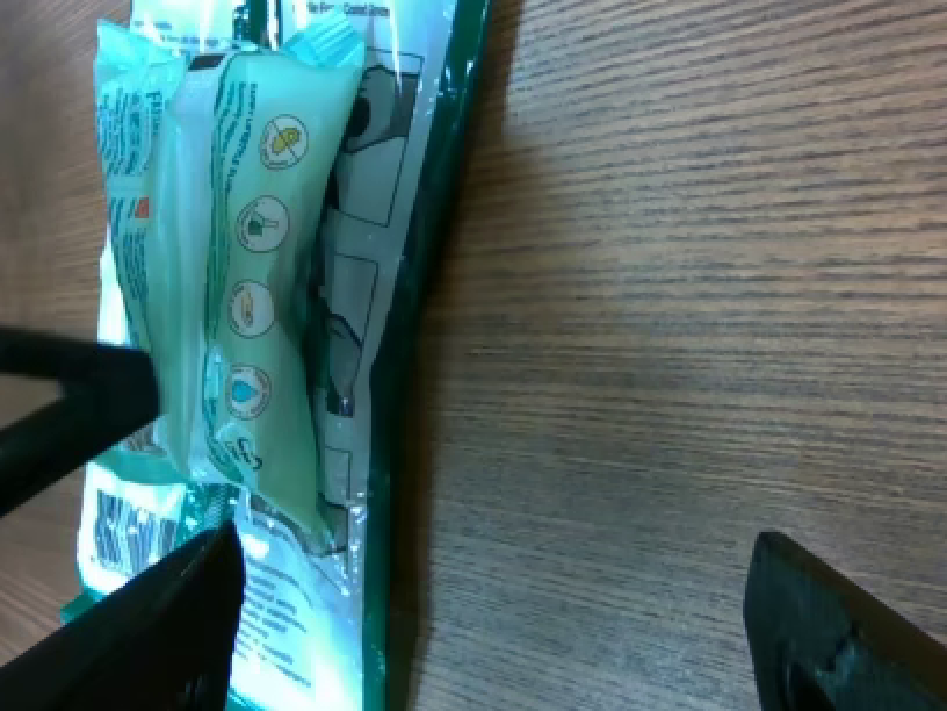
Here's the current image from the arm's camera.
<question>If the barcode at pixel <133, 533> were pushed sideways toward the image's middle, would it go left or right?</question>
<answer>right</answer>
<question>Compared with the left side of the image, does the right side show less or more of the barcode at pixel <133, 533>?</question>
<answer>less</answer>
